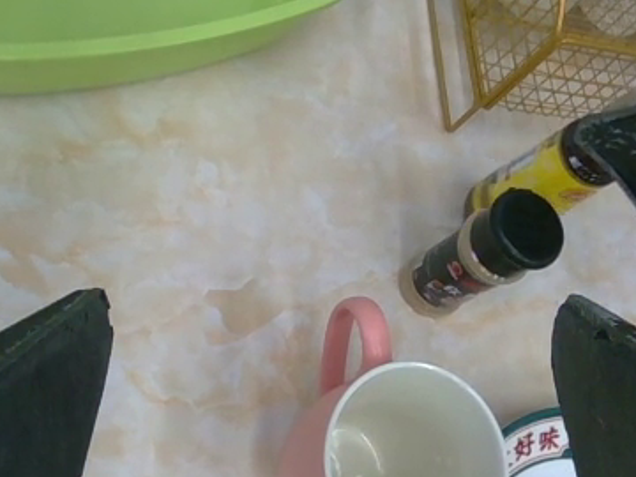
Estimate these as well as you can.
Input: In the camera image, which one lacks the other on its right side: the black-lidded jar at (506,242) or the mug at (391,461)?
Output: the black-lidded jar
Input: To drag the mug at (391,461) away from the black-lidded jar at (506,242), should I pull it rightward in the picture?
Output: no
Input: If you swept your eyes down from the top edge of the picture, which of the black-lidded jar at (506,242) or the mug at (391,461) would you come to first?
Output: the black-lidded jar
